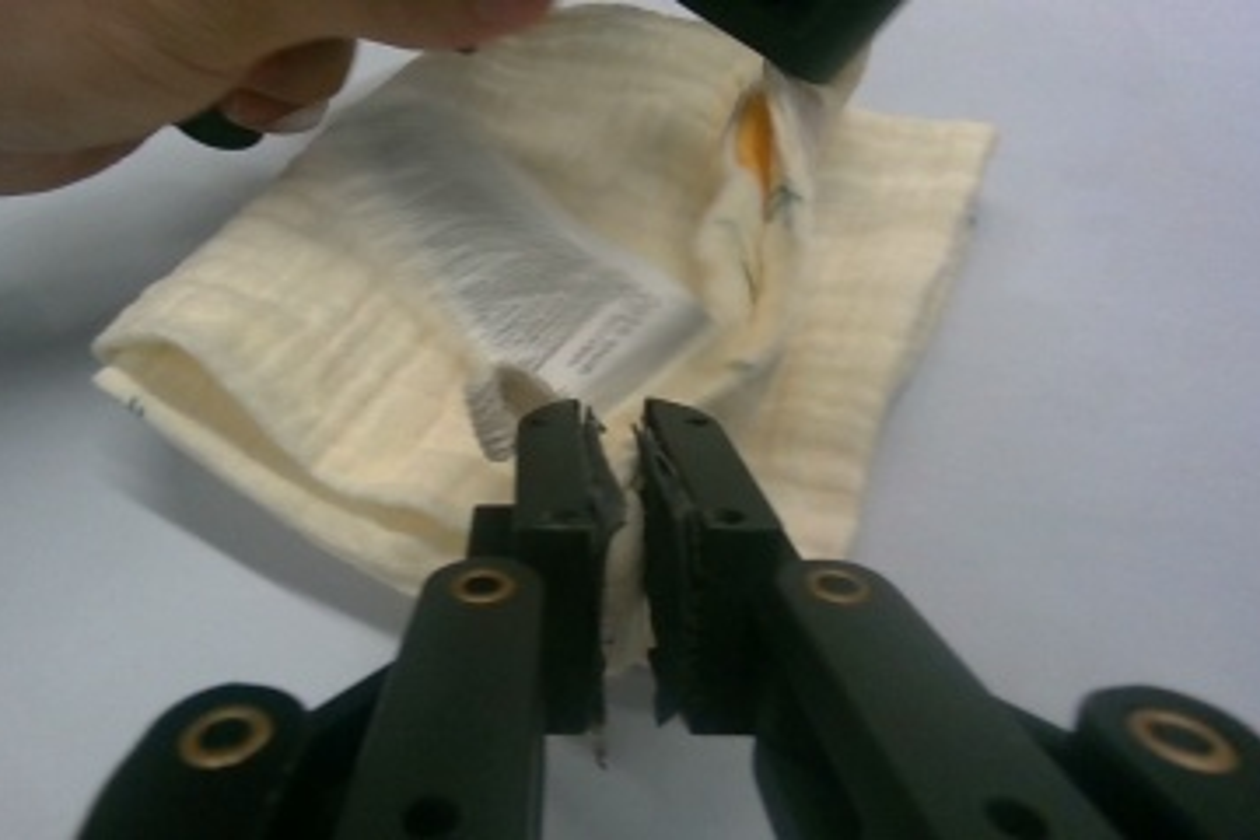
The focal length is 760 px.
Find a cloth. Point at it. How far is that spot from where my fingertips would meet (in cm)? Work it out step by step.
Where the fingertips would meet: pixel (608, 463), depth ≈ 11.2 cm
Cloth: pixel (337, 435), depth ≈ 11.4 cm
Forward = object depth - fingertip depth = 11.4 - 11.2 = 0.2 cm
Right of the fingertips ≈ -4.0 cm
Down from the fingertips ≈ -0.4 cm
Straight-line distance = √(forward² + right² + down²) = √(0.2² + (-4.0)² + (-0.4)²) = 4.0 cm
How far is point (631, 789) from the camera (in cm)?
11.8
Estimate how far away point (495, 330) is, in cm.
13.1
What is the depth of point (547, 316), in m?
0.130
